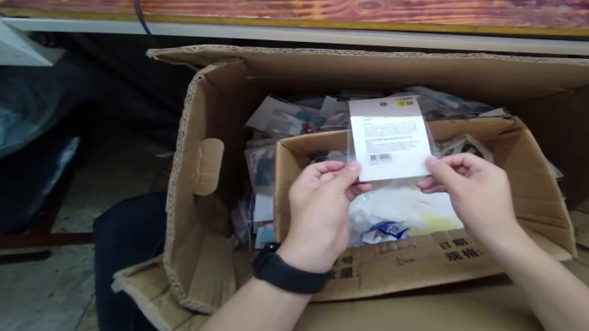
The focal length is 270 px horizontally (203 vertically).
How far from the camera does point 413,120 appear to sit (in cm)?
28.7

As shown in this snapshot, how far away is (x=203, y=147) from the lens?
0.379m

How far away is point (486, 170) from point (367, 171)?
125 millimetres

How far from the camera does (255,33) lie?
32.8cm

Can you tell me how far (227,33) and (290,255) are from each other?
0.333 metres

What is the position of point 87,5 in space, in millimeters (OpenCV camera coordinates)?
(-264, -272, 369)

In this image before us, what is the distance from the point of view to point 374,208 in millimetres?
453

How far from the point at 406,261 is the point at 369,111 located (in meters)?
0.242

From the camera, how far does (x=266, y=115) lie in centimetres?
55.5

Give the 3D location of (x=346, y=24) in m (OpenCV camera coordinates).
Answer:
(0.057, -0.228, 0.287)

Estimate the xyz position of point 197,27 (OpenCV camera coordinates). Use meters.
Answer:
(-0.125, -0.227, 0.336)

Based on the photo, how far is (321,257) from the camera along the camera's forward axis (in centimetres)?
25.7

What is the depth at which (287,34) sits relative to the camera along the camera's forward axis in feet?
1.048

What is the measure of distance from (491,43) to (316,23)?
23.3 cm

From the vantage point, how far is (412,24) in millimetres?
262

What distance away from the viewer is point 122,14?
0.365 meters
